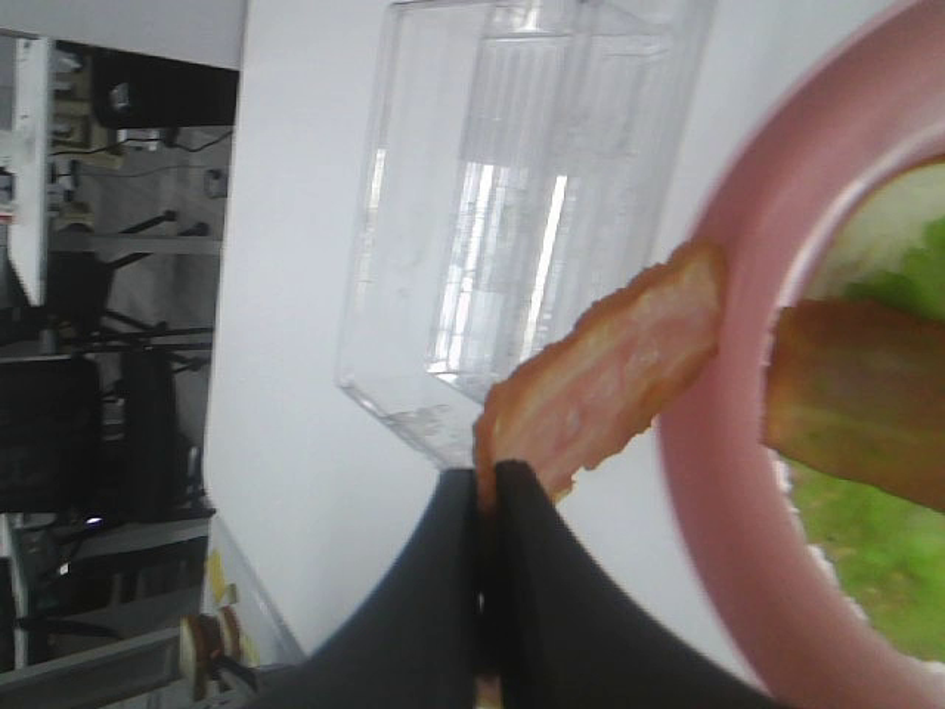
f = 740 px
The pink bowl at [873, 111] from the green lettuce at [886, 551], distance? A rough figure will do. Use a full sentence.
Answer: The 3D distance between the pink bowl at [873, 111] and the green lettuce at [886, 551] comes to 11 cm.
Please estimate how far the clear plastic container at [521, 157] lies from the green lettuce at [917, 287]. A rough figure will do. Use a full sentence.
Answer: Taking depth into account, the clear plastic container at [521, 157] and the green lettuce at [917, 287] are 19 cm apart.
